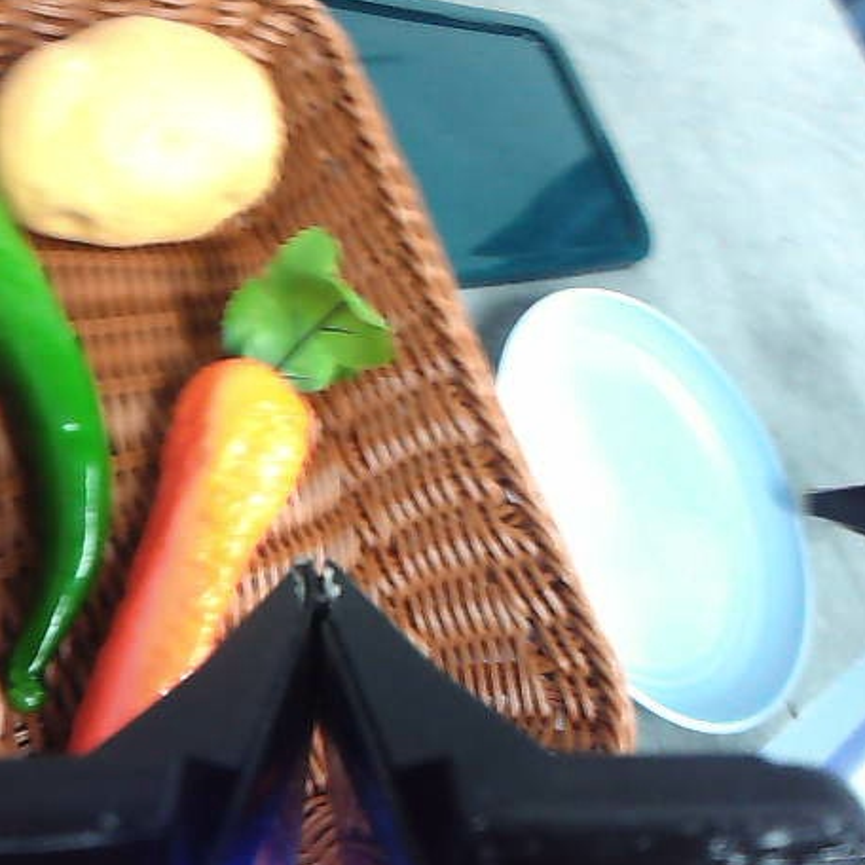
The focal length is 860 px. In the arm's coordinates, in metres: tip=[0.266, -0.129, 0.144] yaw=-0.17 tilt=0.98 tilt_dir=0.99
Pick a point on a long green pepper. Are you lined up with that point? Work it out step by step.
Long green pepper: at (0, 321)
Spot straight below the gripper: (104, 706)
Error right in the image ≈ -0.043 m
Error up in the image ≈ 0.090 m
Image right, in the arm's axes = (cos(yaw), sin(yaw)) = (cos(-0.17), sin(-0.17)) = (0.986, -0.169)
Image up, in the arm's axes = (-sin(yaw), cos(yaw)) = (0.169, 0.986)
Move = error right × image right + error up × image up = -0.043 × (0.986, -0.169) + 0.090 × (0.169, 0.986) = (-0.027, 0.096) m
New position = tip + move = (0.266, -0.129) + (-0.027, 0.096) = (0.239, -0.033) m
Length of the move = √((-0.027)² + 0.096²) = 0.100 m
Lined up (within 0.02 m)? 0.100 ≥ 0.02, so no
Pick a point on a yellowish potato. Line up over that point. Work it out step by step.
Yellowish potato: at (135, 129)
Spot straight below the gripper: (104, 706)
Error right in the image ≈ -0.022 m (measured in the arm's xy plane; from this camera angle, the point appears right of the landing spot)
Error up in the image ≈ 0.142 m
Image right, in the arm's axes = (cos(yaw), sin(yaw)) = (cos(-0.17), sin(-0.17)) = (0.986, -0.169)
Image up, in the arm's axes = (-sin(yaw), cos(yaw)) = (0.169, 0.986)
Move = error right × image right + error up × image up = -0.022 × (0.986, -0.169) + 0.142 × (0.169, 0.986) = (0.002, 0.144) m
New position = tip + move = (0.266, -0.129) + (0.002, 0.144) = (0.268, 0.015) m
Length of the move = √(0.002² + 0.144²) = 0.144 m
Lined up already (within 0.02 m)? 0.144 ≥ 0.02, so no
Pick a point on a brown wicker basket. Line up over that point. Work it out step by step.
Brown wicker basket: at (463, 465)
Spot straight below the gripper: (104, 706)
Error right in the image ≈ 0.105 m
Error up in the image ≈ 0.081 m
Image right, in the arm's axes = (cos(yaw), sin(yaw)) = (cos(-0.17), sin(-0.17)) = (0.986, -0.169)
Image up, in the arm's axes = (-sin(yaw), cos(yaw)) = (0.169, 0.986)
Move = error right × image right + error up × image up = 0.105 × (0.986, -0.169) + 0.081 × (0.169, 0.986) = (0.117, 0.062) m
New position = tip + move = (0.266, -0.129) + (0.117, 0.062) = (0.383, -0.067) m
Length of the move = √(0.117² + 0.062²) = 0.132 m
Lined up already (within 0.02 m)? 0.132 ≥ 0.02, so no
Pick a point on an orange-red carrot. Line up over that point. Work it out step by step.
Orange-red carrot: at (207, 509)
Spot straight below the gripper: (104, 706)
Error right in the image ≈ 0.018 m
Error up in the image ≈ 0.050 m
Image right, in the arm's axes = (cos(yaw), sin(yaw)) = (cos(-0.17), sin(-0.17)) = (0.986, -0.169)
Image up, in the arm's axes = (-sin(yaw), cos(yaw)) = (0.169, 0.986)
Move = error right × image right + error up × image up = 0.018 × (0.986, -0.169) + 0.050 × (0.169, 0.986) = (0.026, 0.046) m
New position = tip + move = (0.266, -0.129) + (0.026, 0.046) = (0.292, -0.083) m
Length of the move = √(0.026² + 0.046²) = 0.053 m
Lined up already (within 0.02 m)? 0.053 ≥ 0.02, so no
